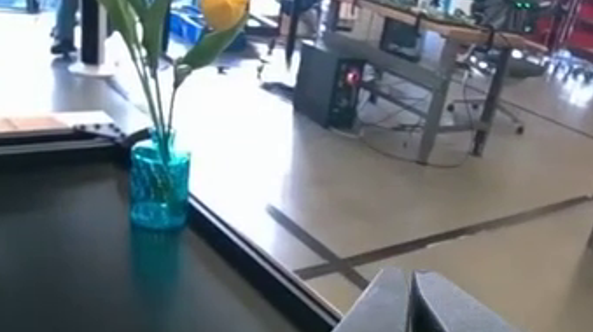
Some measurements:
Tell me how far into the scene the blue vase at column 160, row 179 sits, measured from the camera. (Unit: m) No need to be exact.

0.6 m.

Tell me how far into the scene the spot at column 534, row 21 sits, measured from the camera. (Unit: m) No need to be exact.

3.6 m.

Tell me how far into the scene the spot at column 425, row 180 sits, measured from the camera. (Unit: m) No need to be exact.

3.2 m.

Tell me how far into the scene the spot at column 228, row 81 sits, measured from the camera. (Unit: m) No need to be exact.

4.5 m.

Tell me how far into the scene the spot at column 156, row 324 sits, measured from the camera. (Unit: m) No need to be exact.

0.5 m.

